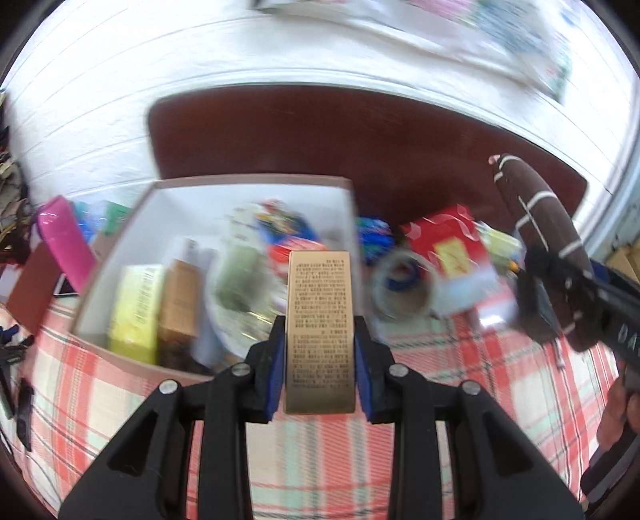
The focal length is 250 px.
Prompt: Suppose a fan blew on the brown box @ column 180, row 304 from the side that faces the centre of the picture. Which way would it get pushed, left or right?
Response: left

Prompt: If the robot kept only the left half of the image, would the part of the red plaid cloth @ column 460, row 360 still be visible?
Response: no

